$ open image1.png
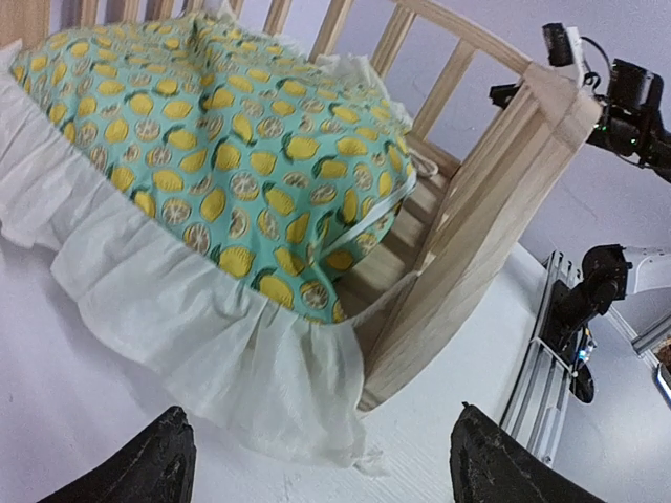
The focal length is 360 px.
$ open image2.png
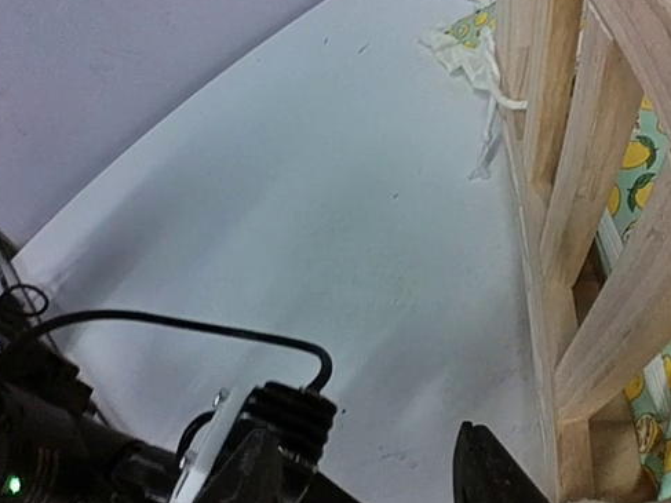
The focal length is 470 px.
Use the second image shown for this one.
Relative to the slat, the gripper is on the left.
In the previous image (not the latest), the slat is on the right.
